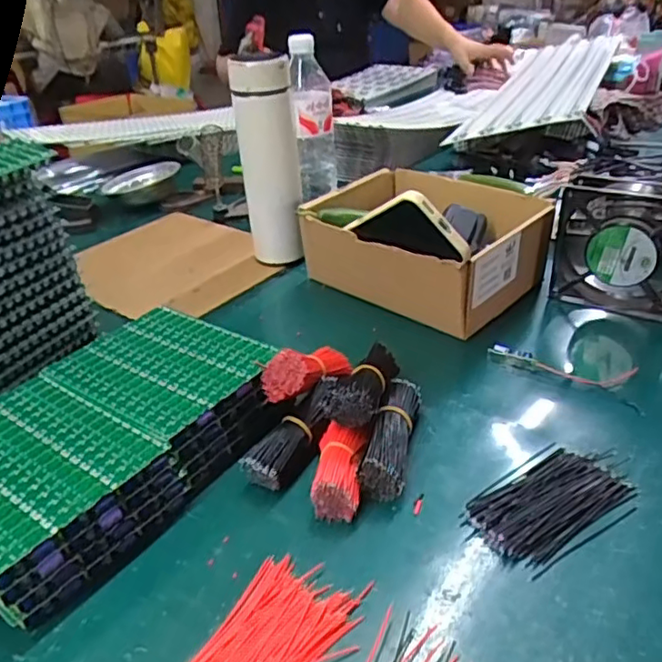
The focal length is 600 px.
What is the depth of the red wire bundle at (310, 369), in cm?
48.7
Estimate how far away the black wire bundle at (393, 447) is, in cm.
44.2
